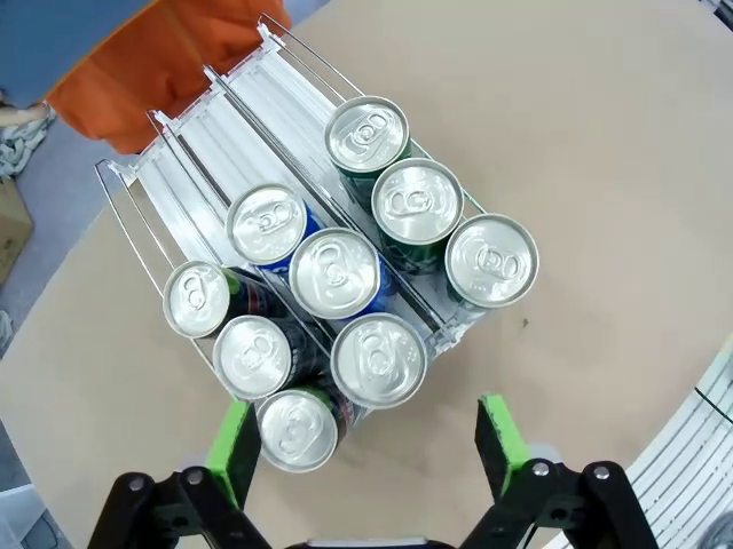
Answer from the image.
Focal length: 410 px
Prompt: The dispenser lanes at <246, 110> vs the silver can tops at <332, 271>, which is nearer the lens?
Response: the silver can tops

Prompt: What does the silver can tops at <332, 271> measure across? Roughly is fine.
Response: about 5 cm

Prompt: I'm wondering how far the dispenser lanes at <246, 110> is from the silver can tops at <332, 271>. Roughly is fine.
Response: about 27 cm

